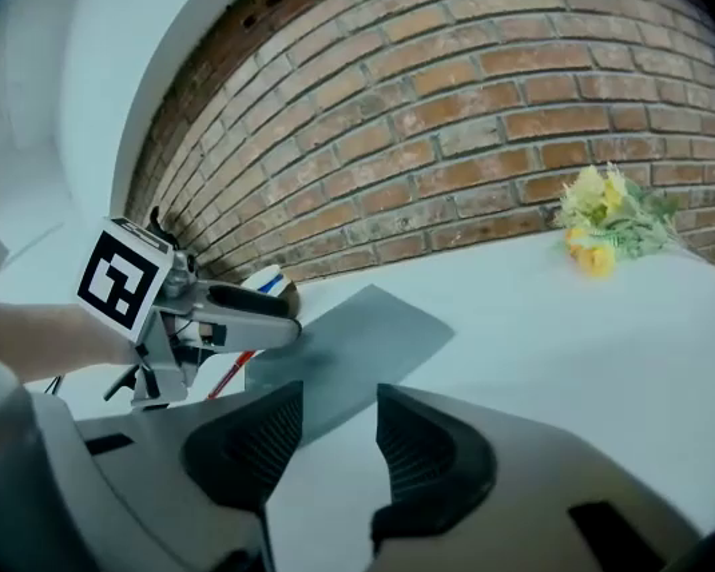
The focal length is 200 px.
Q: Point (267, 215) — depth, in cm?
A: 50.3 centimetres.
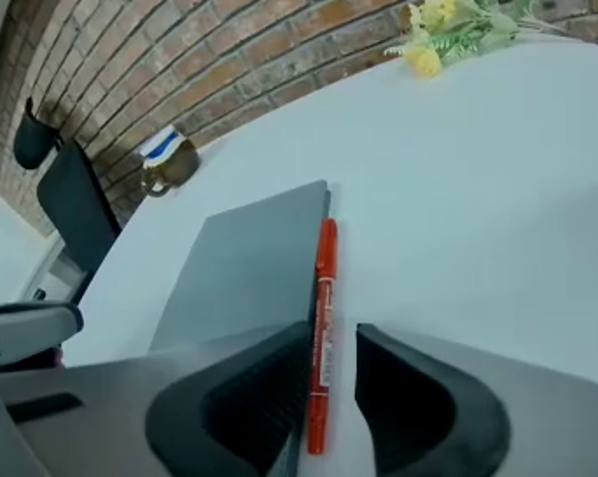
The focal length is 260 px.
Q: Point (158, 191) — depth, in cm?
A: 43.8 centimetres.
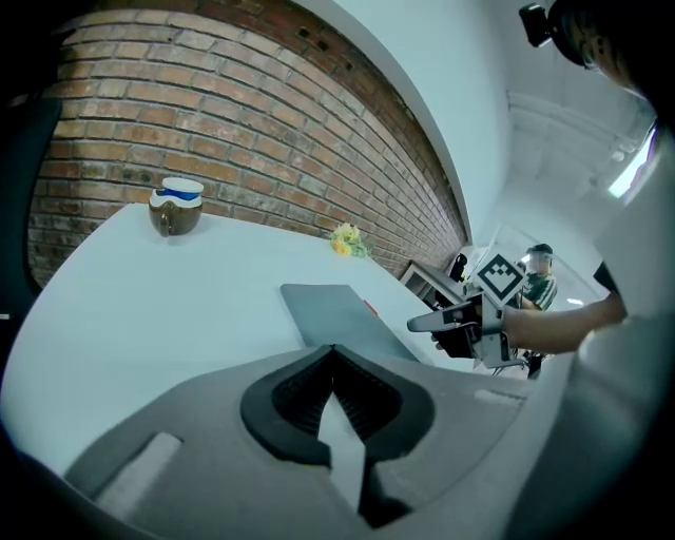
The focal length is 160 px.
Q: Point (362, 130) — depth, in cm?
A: 50.9 centimetres.
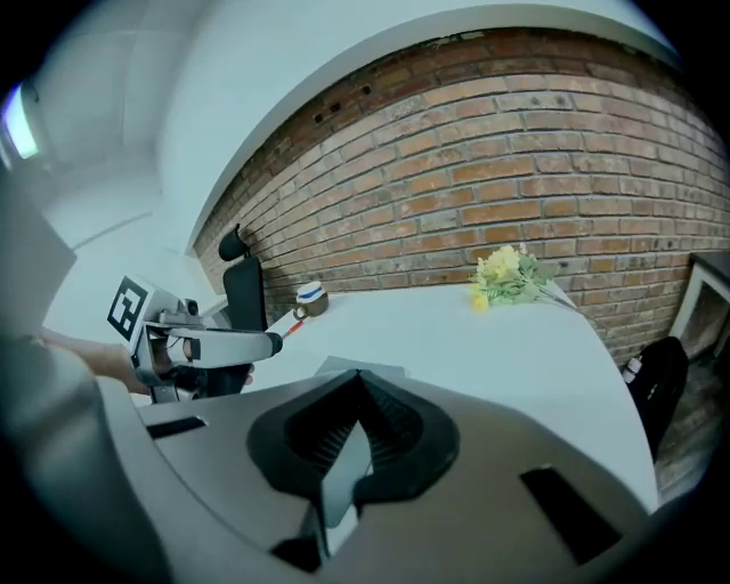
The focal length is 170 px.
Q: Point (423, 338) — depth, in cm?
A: 30.0 centimetres.
